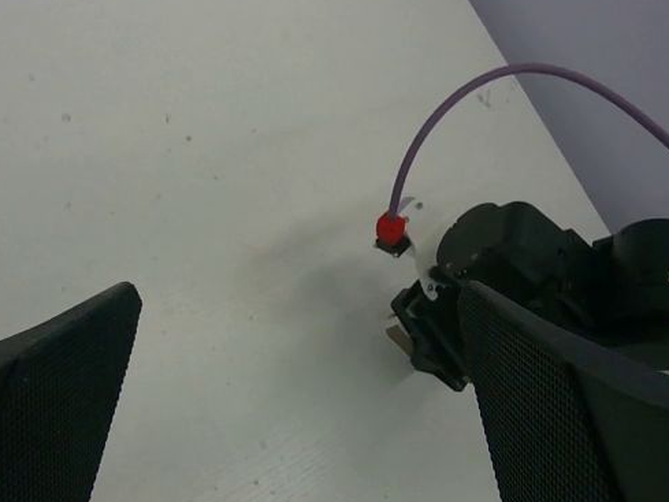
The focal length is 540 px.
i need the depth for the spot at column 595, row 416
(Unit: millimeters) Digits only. 82
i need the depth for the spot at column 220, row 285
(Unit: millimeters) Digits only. 476
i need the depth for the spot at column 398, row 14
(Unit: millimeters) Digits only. 724
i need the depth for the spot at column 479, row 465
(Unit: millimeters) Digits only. 541
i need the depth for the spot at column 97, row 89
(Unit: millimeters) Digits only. 482
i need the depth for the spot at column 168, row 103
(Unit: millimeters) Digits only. 511
